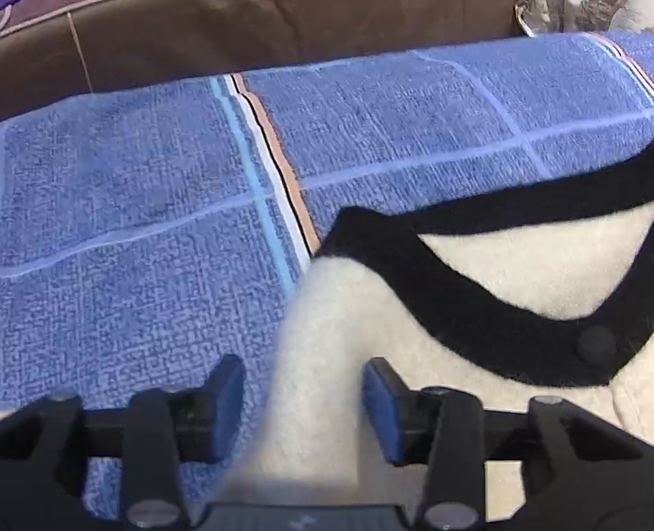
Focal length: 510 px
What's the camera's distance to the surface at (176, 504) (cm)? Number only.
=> 6.2
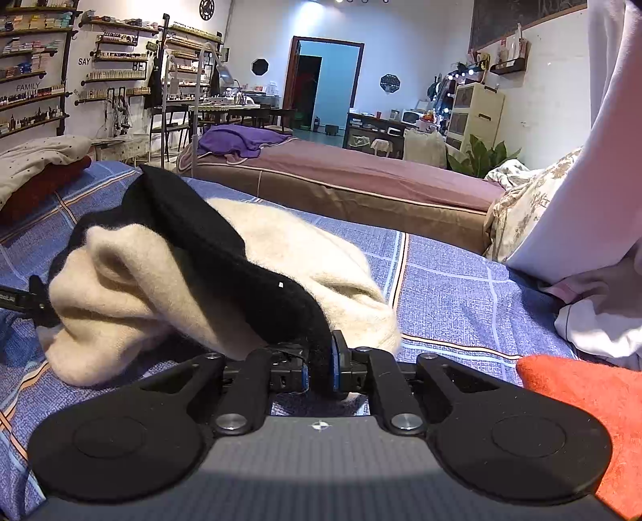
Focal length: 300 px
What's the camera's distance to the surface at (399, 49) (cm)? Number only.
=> 402.3
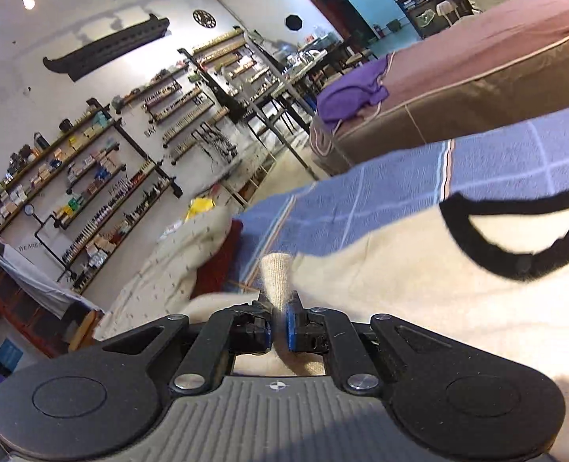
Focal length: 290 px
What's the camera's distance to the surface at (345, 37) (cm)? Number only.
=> 420.0
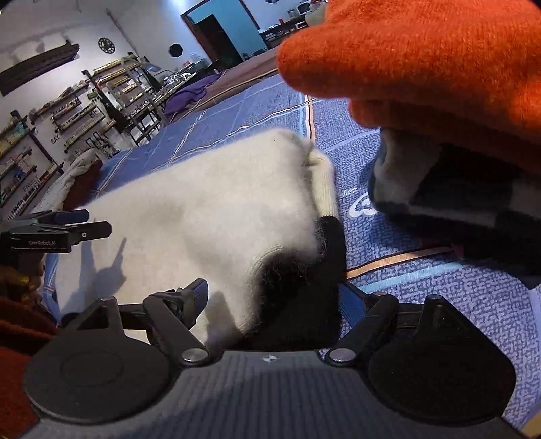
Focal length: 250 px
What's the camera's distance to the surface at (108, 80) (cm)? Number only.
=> 332.3
